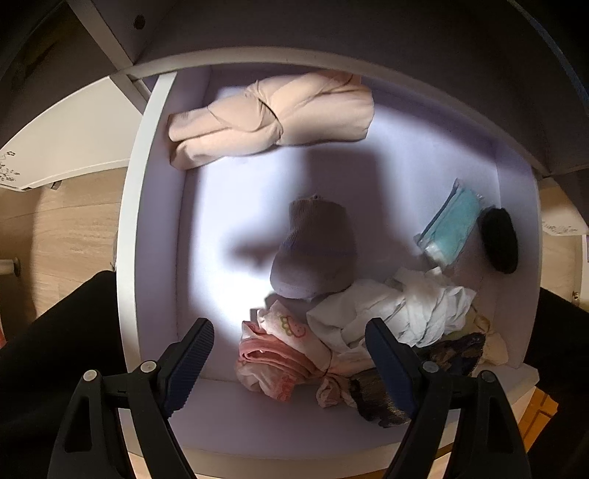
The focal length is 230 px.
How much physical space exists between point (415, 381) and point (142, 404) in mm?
84

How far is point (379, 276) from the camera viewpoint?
0.241m

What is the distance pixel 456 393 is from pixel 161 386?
9.7cm

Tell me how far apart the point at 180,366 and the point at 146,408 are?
0.025 metres

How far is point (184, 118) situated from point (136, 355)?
0.669 feet

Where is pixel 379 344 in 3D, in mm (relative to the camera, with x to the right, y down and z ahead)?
(38, 37, 85)

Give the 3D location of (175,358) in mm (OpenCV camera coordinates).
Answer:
(-43, 39, 71)

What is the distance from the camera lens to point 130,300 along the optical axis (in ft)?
0.455

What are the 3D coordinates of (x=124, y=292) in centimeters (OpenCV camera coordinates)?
(-12.7, 2.8, 13.8)

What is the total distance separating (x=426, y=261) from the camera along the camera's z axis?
0.246 meters

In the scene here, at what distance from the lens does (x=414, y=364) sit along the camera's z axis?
0.209 feet

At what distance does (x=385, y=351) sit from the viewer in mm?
79

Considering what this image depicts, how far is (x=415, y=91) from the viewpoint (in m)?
0.161

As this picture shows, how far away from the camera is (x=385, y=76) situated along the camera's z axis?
157 millimetres

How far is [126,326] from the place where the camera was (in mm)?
139

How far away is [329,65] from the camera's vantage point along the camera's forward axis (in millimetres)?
152
